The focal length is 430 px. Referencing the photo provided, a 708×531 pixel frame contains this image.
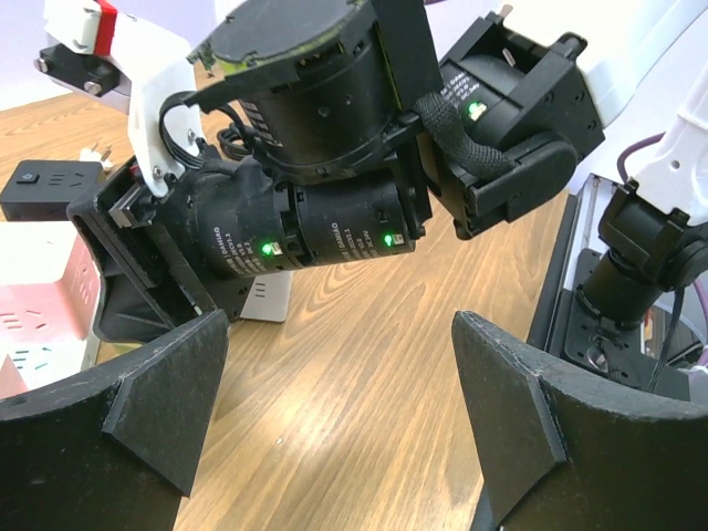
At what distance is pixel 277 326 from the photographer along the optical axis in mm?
374

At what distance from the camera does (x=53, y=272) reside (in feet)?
0.868

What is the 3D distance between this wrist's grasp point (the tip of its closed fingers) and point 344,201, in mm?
63

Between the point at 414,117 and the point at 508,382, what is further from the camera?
the point at 414,117

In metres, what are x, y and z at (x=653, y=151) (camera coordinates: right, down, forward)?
(0.237, -0.097, 0.343)

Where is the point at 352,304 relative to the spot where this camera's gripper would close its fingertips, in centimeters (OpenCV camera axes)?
(0.1, 1.5, 25.9)

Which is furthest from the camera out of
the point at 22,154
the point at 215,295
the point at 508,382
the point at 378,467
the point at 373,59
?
the point at 22,154

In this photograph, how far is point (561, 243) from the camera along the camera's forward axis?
54.4cm

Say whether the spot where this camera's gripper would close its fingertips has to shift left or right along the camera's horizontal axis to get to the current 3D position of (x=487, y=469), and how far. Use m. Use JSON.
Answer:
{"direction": "right", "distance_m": 0.041}

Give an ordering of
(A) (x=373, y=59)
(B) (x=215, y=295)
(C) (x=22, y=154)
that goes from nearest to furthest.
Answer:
1. (A) (x=373, y=59)
2. (B) (x=215, y=295)
3. (C) (x=22, y=154)

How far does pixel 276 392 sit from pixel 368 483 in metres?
0.095

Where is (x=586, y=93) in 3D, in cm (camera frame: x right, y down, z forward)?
(10.1, -7.9, 18.9)

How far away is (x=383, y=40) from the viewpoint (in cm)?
14.6

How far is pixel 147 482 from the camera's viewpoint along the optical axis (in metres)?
0.094

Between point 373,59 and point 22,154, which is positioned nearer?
point 373,59

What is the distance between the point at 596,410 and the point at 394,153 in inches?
5.25

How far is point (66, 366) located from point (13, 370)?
3.8 centimetres

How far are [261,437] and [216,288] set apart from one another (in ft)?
0.425

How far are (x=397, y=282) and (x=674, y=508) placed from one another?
38.9 centimetres

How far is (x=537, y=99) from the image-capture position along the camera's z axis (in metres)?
0.177

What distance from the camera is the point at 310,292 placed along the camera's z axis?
1.345 ft

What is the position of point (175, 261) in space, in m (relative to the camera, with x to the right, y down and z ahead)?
(-0.089, -0.005, 0.210)

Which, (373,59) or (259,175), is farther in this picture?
(259,175)

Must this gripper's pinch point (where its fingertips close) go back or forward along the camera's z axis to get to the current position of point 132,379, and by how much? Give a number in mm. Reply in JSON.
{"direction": "back", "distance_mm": 62}

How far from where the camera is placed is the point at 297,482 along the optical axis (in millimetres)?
282

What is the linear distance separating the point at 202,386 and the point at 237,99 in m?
0.094

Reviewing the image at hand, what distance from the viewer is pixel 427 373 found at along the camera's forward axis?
0.364m
